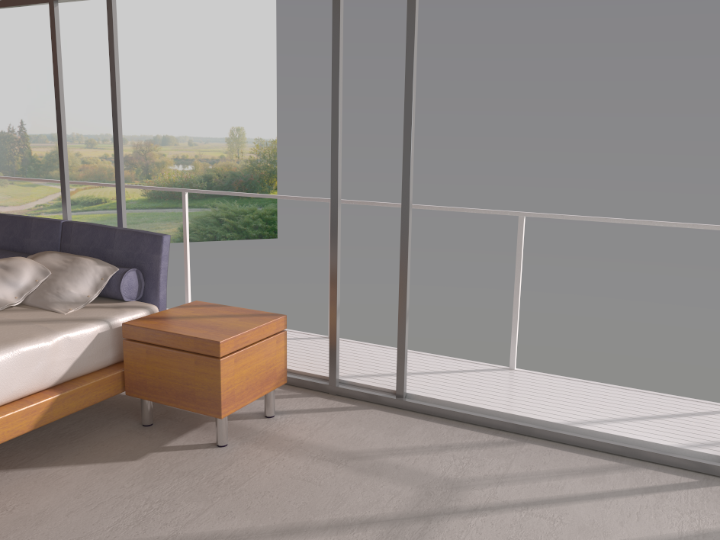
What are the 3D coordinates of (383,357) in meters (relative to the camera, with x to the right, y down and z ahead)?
(0.16, 0.58, 4.51)

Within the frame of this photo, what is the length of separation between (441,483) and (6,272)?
103 inches

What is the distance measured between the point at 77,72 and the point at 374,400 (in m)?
21.2

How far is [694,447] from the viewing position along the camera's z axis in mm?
3254

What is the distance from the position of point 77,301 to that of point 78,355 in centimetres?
46

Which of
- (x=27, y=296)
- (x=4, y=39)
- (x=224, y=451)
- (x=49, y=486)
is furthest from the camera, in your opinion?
(x=4, y=39)

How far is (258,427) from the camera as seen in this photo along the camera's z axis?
3.59 metres

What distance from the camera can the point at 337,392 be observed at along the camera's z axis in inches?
159

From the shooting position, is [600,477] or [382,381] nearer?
[600,477]

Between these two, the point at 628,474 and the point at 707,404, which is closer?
the point at 628,474

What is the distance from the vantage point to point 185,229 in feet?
17.6

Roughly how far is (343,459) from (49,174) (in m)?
21.5

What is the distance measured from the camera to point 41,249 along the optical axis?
4.36 metres

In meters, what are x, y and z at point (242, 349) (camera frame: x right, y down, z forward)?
(-0.58, 0.39, 3.35)

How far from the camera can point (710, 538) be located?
2645mm

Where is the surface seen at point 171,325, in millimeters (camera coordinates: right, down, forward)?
(-948, 279, 3433)

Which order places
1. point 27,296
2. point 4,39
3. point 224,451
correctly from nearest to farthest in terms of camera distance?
1. point 224,451
2. point 27,296
3. point 4,39

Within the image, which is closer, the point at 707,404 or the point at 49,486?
the point at 49,486

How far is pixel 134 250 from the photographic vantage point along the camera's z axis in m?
4.00

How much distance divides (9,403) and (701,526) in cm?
301

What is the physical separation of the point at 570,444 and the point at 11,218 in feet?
12.3

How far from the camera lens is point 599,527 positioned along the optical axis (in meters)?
2.71

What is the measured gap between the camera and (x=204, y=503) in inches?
112
